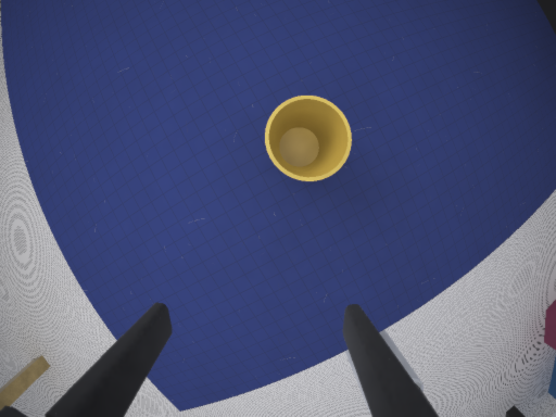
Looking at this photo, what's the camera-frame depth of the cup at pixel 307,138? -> The cup at pixel 307,138 appears at a camera distance of 10.7 inches.
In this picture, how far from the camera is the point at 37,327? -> Measured from the camera, the point at 37,327 is 44.0 inches away.
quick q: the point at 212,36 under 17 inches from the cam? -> yes
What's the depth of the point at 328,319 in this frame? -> The depth of the point at 328,319 is 11.9 inches.
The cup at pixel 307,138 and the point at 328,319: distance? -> The real-world distance between the cup at pixel 307,138 and the point at 328,319 is approximately 8.2 inches.
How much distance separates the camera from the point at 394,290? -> The point at 394,290 has a depth from the camera of 11.8 inches.
